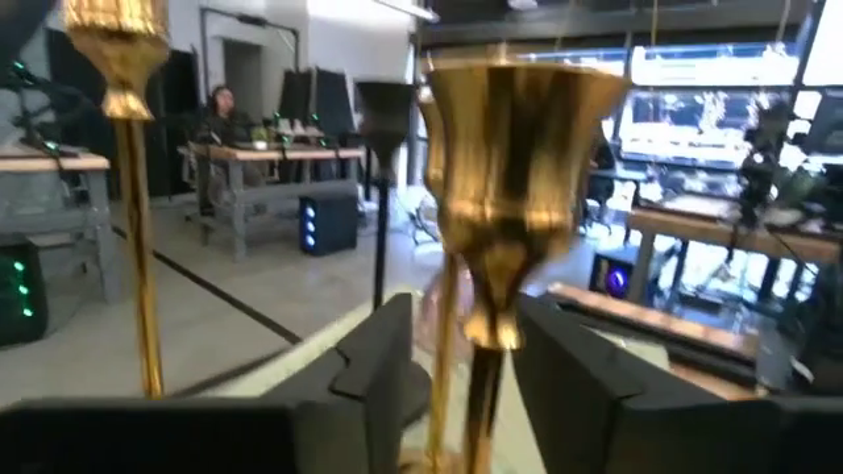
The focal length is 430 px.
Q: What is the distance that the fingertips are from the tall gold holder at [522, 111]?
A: 6.6 cm
